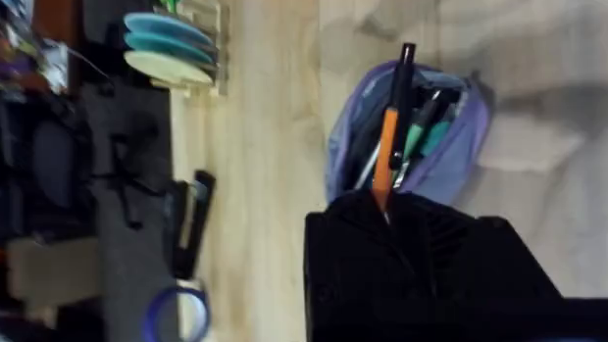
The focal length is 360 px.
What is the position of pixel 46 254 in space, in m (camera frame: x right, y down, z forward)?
(-1.904, 0.617, 2.611)

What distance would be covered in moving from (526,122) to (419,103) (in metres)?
0.087

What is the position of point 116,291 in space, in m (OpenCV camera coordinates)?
(-1.440, 0.925, 2.714)

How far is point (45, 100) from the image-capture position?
8.903 feet

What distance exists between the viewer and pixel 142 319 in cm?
246.9

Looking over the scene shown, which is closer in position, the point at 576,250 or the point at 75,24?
the point at 576,250

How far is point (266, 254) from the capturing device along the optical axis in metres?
0.484

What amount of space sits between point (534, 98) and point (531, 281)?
9.17 inches

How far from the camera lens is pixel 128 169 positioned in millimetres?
2423

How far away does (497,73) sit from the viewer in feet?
1.009

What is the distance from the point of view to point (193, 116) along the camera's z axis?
22.54 inches

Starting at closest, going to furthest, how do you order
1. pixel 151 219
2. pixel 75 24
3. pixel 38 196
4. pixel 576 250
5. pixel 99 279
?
pixel 576 250 → pixel 75 24 → pixel 38 196 → pixel 151 219 → pixel 99 279

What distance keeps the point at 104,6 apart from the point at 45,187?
1.349m

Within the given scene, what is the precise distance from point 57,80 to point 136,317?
1932 millimetres

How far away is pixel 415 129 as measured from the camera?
30.2 centimetres

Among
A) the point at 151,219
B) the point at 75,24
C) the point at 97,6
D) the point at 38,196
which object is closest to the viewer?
the point at 75,24

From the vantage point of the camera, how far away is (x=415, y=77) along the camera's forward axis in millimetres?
300

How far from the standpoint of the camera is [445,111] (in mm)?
302

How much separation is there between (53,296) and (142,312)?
0.785 m

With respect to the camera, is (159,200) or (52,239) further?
(52,239)

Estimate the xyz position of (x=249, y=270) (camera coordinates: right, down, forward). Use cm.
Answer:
(-7.7, 14.2, 50.6)

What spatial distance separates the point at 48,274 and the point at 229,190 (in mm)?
2855

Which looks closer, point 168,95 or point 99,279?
point 168,95
